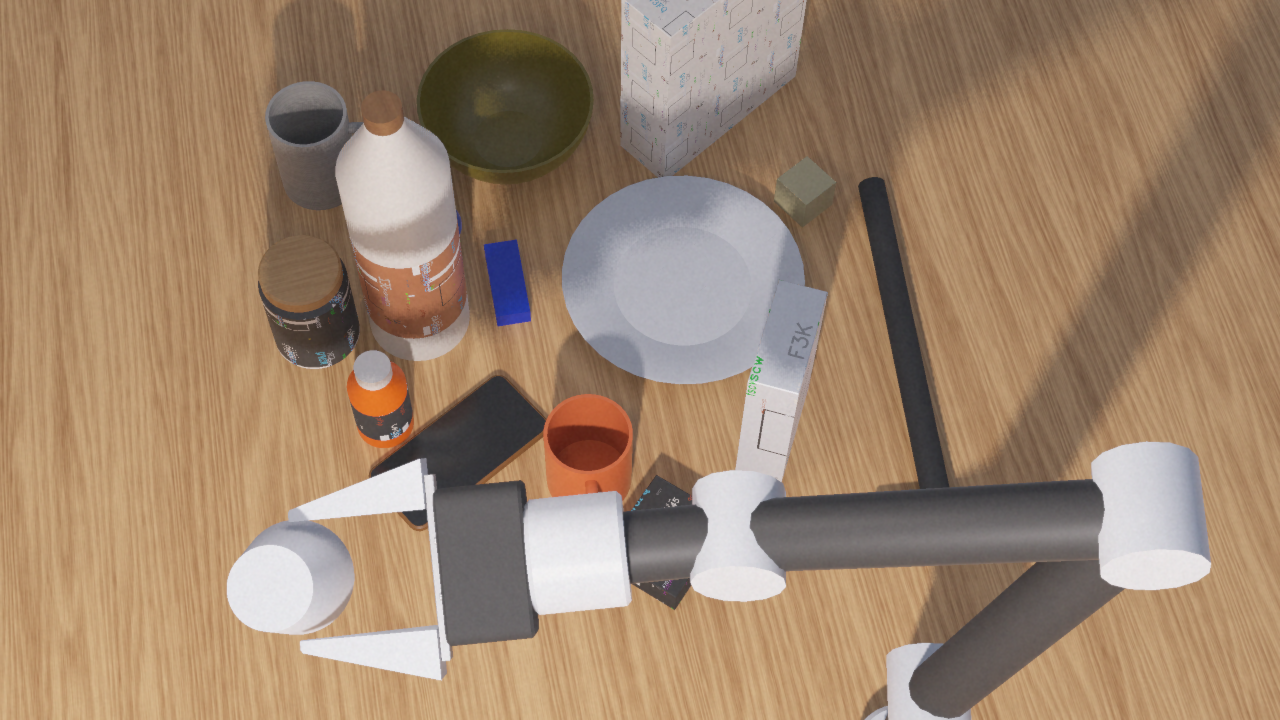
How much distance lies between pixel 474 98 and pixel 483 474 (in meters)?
0.386

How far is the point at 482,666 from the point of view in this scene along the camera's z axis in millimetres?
1473

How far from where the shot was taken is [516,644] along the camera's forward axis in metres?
1.482

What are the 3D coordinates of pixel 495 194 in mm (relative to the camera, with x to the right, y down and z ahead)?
(-133, -152, 1688)

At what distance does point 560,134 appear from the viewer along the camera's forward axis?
5.602 ft

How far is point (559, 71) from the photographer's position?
170.7 cm

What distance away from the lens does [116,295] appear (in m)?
1.631

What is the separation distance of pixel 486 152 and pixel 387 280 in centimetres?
26.0

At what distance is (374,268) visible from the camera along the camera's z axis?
1478 mm

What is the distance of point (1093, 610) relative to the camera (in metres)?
1.081

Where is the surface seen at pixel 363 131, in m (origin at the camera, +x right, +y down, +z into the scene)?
(-0.206, -0.171, 1.373)

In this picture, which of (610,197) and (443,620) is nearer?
(443,620)

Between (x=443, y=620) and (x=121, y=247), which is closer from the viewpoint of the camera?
(x=443, y=620)

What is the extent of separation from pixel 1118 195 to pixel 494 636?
849mm

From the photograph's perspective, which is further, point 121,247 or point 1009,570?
point 121,247

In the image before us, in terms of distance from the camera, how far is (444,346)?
159.7 cm

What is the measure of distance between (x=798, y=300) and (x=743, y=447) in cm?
14.1
